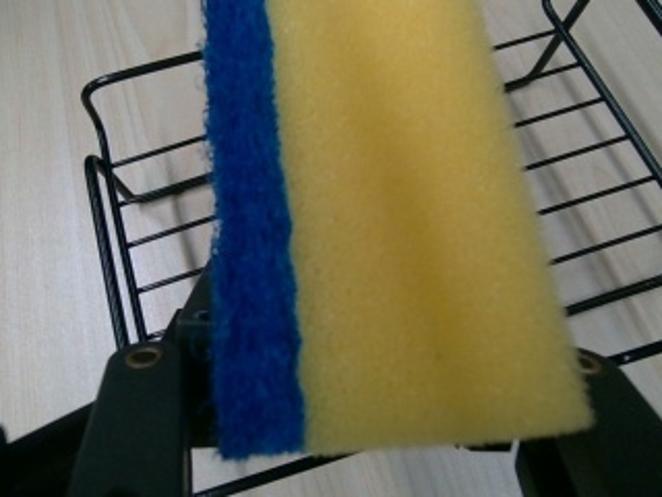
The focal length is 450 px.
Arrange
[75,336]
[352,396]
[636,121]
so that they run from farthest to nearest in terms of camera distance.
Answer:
[636,121]
[75,336]
[352,396]

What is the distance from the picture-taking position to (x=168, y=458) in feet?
0.18

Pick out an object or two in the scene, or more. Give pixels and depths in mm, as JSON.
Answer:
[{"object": "single blue-and-yellow sponge", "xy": [389, 218], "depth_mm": 66}]

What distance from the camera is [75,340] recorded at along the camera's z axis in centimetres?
18.2

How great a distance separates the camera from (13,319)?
0.18 meters

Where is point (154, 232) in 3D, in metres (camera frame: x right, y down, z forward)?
(-0.080, -0.007, 0.197)

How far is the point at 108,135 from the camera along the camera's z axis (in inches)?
8.39

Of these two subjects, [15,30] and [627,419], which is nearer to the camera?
[627,419]

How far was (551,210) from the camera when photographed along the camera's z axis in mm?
200

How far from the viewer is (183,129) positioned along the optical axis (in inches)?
8.44

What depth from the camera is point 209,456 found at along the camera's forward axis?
0.17 meters

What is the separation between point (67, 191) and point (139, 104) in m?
0.06

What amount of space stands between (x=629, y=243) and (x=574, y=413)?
166 mm

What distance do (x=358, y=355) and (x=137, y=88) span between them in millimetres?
215

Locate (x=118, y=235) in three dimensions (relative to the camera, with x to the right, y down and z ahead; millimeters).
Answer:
(-77, -5, 157)

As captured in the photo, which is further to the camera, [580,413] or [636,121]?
[636,121]

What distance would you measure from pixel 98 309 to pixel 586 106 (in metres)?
0.24

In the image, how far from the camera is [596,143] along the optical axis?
211mm
